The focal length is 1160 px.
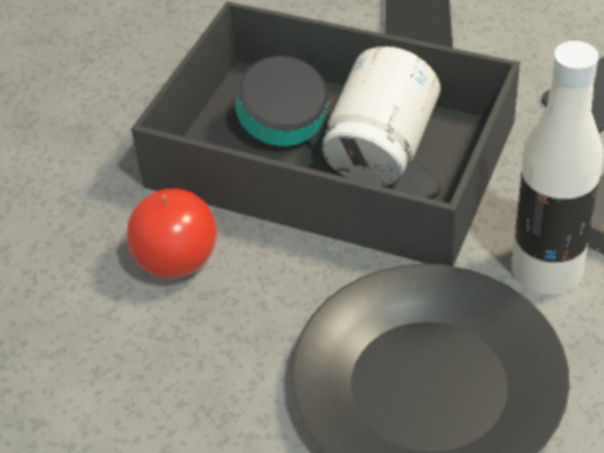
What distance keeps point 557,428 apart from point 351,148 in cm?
30.3

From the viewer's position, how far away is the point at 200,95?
1134mm

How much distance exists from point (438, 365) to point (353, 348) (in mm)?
69

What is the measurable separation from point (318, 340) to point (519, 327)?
0.528 ft

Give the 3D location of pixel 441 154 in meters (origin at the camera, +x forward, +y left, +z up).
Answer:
(1.084, -0.131, 0.067)

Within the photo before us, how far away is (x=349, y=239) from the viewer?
101.5 cm

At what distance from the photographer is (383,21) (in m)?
1.222

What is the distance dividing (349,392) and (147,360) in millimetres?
169

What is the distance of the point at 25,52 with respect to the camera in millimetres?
1232

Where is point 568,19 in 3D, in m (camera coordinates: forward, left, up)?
(1.217, -0.283, 0.219)

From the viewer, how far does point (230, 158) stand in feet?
3.283

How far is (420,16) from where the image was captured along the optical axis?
1.222 metres

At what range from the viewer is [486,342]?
3.058 feet

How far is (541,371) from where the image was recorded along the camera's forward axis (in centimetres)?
89.6

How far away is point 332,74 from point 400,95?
0.527 ft

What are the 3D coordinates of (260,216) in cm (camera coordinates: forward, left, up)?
(104.2, 3.8, 0.9)

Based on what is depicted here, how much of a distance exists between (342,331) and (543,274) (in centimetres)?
17.2

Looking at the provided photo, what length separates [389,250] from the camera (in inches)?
39.56
